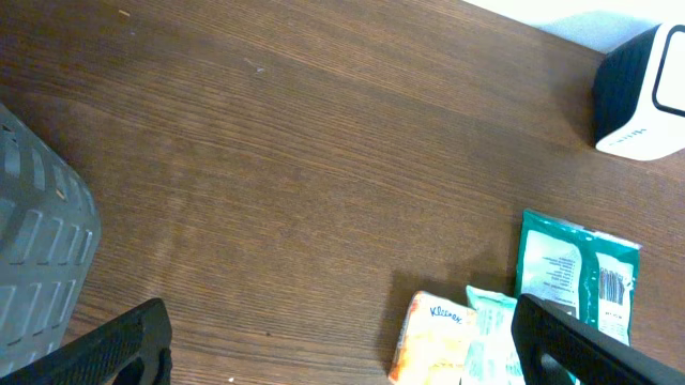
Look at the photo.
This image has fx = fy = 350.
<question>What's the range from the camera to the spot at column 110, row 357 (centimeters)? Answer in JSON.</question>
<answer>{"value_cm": 7.2}</answer>
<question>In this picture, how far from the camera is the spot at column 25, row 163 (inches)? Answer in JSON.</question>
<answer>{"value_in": 6.5}</answer>
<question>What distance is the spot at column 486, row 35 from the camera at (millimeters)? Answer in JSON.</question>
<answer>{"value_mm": 403}</answer>
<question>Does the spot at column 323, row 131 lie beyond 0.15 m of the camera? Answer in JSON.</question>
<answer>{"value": true}</answer>
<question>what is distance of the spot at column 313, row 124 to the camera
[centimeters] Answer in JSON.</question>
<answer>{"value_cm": 32.8}</answer>
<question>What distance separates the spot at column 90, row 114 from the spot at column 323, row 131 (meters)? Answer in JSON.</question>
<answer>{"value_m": 0.196}</answer>
